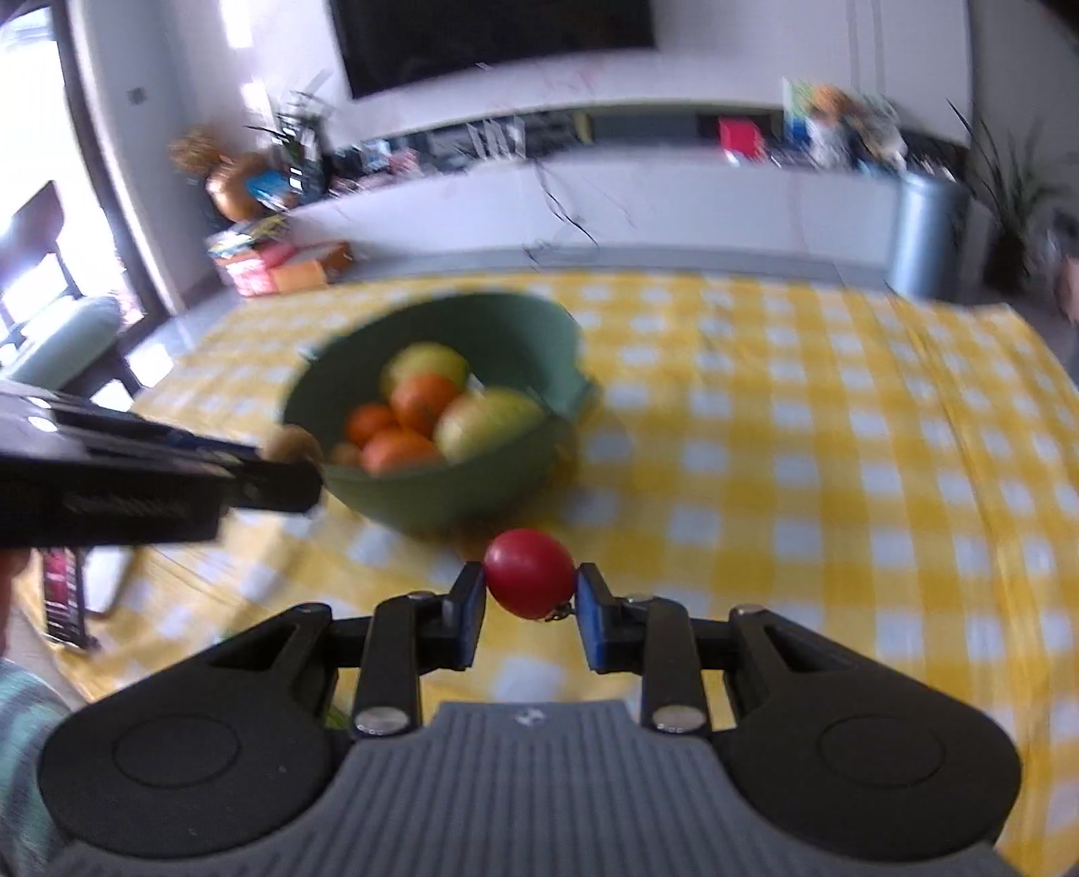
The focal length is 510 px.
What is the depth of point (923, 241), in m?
1.021
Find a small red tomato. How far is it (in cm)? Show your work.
Position in the image: (529, 573)
Opposite edges: (529, 528), (529, 620)
Apparent span = 620 - 528 = 92 px
Physical span ≈ 2.6 cm
Distance = focal length * physical span / apparent span = 510 * 2.6 / 92 = 14.4 cm
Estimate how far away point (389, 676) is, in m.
0.068
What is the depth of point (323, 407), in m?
0.333
